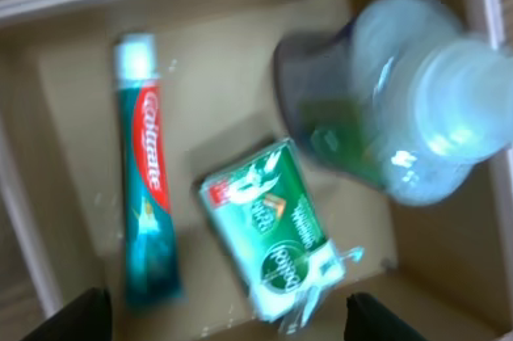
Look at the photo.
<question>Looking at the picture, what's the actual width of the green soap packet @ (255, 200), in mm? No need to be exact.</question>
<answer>Somewhere near 51 millimetres.</answer>
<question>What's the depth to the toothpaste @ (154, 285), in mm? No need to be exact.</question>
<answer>The depth is 231 millimetres.</answer>
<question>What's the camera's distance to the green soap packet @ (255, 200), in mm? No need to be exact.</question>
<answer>Approximately 229 millimetres.</answer>
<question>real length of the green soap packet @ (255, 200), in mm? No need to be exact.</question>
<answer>Around 92 millimetres, longest side.</answer>
